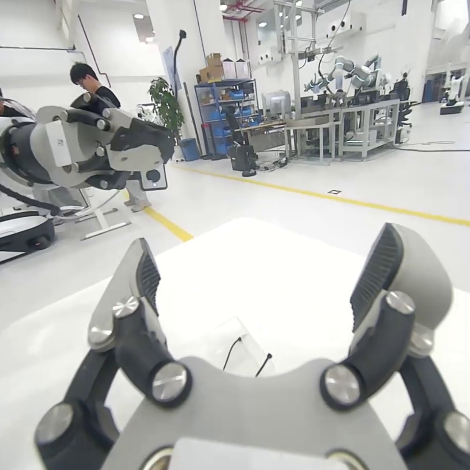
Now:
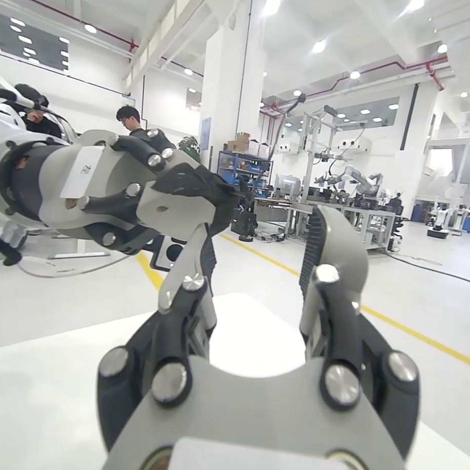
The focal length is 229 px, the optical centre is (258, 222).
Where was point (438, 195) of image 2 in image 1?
[451, 62]
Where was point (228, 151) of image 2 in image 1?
[203, 82]
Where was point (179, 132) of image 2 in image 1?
[145, 77]
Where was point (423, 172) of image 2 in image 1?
[433, 36]
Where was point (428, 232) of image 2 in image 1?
[441, 110]
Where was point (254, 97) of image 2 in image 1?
[211, 1]
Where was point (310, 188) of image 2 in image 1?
[302, 99]
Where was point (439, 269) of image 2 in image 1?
[452, 147]
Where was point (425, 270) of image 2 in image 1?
[437, 153]
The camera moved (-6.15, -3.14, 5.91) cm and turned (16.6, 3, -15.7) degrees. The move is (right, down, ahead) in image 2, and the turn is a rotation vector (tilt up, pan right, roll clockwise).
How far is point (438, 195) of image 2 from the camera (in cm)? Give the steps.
Match in image 1: (451, 62)
Lens distortion: small
With the camera's turn undone = (451, 62) rotated by (-16.6, -3, 15.7) degrees = (435, 195)
Disparity in x = 435 - 438 = -3 px, too small to triangulate
Depth by eye ~ 593.6 cm
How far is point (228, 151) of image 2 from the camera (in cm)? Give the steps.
Match in image 1: (203, 82)
Lens distortion: small
With the camera's turn undone = (203, 82) rotated by (-16.6, -3, 15.7) degrees = (225, 150)
Disparity in x = 225 - 228 = -3 px, too small to triangulate
Depth by eye ~ 497.1 cm
